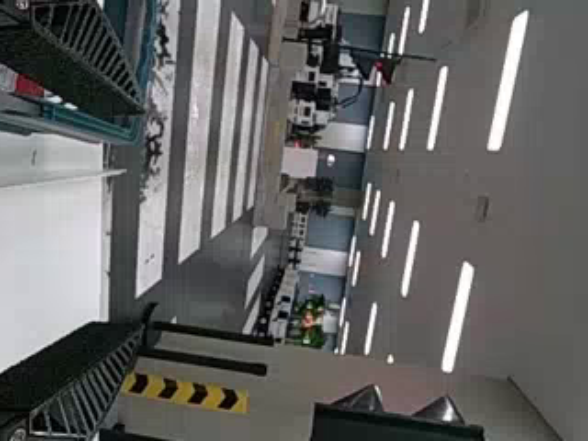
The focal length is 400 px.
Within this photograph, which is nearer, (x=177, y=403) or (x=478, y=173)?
(x=177, y=403)

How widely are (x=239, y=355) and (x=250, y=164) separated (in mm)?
3369

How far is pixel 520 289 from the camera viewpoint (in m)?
3.061

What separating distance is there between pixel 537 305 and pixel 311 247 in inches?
473.20

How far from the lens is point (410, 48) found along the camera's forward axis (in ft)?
29.183

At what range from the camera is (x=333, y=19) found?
862.6cm

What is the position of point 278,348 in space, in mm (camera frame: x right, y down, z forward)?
(-123, 995, 3103)

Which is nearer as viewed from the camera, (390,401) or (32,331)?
(32,331)

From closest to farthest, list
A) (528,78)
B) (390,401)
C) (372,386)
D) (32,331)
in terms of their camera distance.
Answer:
(32,331) < (372,386) < (390,401) < (528,78)

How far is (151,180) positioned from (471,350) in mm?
3218

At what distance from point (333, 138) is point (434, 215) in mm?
9128

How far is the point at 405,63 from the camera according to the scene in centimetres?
957.3

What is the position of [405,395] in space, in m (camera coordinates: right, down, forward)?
(0.741, 1.175, 2.670)

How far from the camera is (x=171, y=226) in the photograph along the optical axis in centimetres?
295.4

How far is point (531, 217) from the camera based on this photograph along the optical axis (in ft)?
10.014

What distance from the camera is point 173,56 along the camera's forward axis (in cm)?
255.3

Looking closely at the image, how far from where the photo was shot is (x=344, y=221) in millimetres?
14532

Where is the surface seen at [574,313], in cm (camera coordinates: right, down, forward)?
(169.8, 56.4, 242.9)

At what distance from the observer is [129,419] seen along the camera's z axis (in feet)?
8.048

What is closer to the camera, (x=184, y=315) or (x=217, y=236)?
(x=184, y=315)

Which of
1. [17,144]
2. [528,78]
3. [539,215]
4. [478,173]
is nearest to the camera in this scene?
[17,144]

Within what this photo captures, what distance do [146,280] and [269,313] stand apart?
7.314 m

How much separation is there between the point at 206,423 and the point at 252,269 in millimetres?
5029
